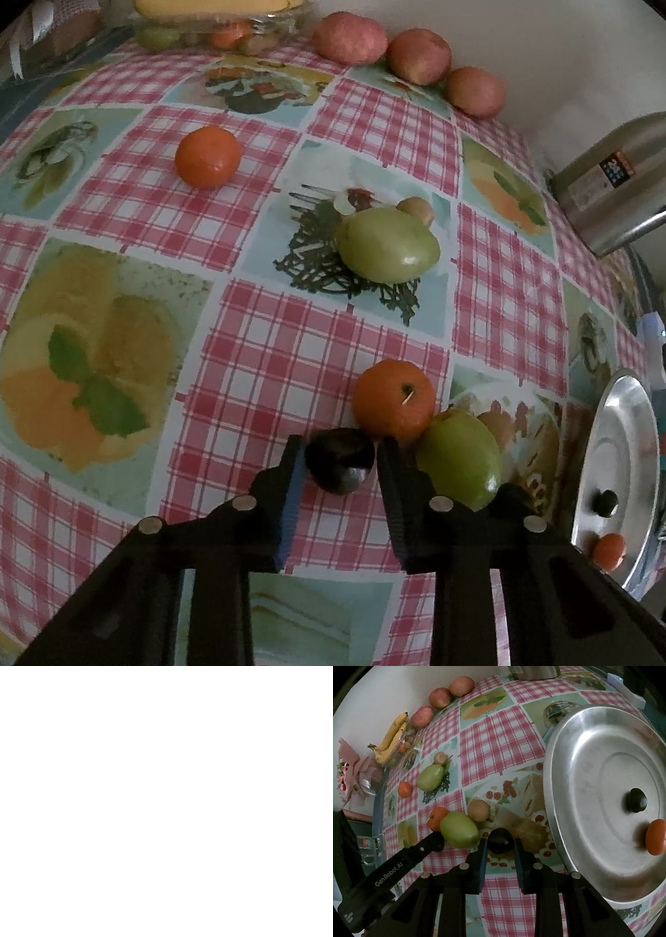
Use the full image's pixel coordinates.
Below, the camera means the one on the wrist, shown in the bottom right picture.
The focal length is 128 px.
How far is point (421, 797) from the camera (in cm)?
21.8
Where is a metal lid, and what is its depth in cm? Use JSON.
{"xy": [593, 749], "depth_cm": 10.8}
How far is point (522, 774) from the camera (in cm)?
14.2
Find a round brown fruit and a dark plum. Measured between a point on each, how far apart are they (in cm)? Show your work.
Round brown fruit: pixel (478, 810), depth ≈ 13.6 cm
Dark plum: pixel (500, 839), depth ≈ 11.8 cm
Offset in the image plane ≈ 3.6 cm
Depth offset = 13.6 - 11.8 = 1.8 cm
Straight-line distance = sqrt(offset in the image plane^2 + depth offset^2) = sqrt(3.6^2 + 1.8^2) = 4.0 cm
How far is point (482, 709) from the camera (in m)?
0.193
